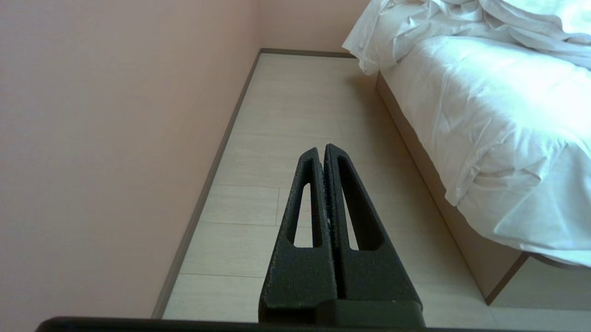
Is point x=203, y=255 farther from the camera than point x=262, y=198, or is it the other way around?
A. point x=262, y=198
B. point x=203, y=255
A
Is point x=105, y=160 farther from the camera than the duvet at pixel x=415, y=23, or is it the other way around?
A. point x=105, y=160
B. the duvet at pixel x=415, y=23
B
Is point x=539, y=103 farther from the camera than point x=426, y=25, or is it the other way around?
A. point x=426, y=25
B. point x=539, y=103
A
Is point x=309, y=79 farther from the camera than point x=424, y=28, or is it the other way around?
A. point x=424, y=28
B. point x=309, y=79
B
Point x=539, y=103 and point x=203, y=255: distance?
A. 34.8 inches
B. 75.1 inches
A
